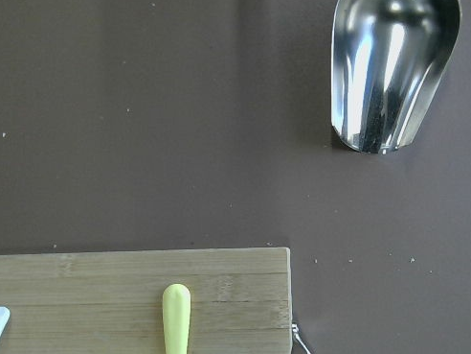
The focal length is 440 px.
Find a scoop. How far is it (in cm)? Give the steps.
Location: (396, 60)
Endpoints: (332, 64), (445, 67)
Apparent size = sqrt((445 - 332)**2 + (67 - 64)**2) = 113 px
Actual size ~ 9.0 cm
Depth = focal length * actual size / apparent size = 440 * 9.0 / 113 = 35.0 cm
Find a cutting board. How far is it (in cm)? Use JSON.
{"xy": [111, 305], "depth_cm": 36.3}
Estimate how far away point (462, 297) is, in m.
0.368
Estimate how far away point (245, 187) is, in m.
0.379
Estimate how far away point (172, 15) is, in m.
0.388
